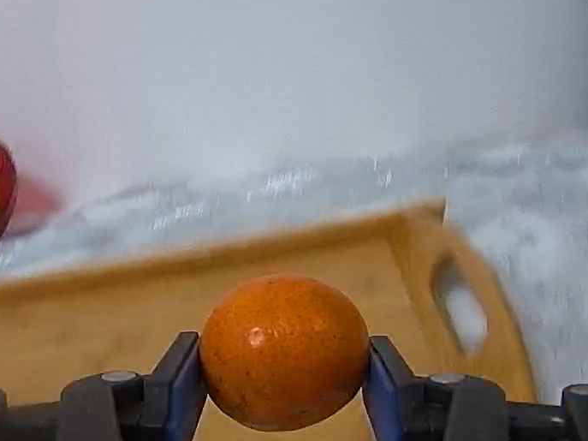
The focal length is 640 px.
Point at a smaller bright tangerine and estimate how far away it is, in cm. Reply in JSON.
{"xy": [284, 344], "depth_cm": 12.2}
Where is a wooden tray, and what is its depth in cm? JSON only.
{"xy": [27, 336], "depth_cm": 39.8}
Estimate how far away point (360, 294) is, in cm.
37.3
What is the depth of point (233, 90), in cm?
74.9
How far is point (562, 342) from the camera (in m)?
0.303
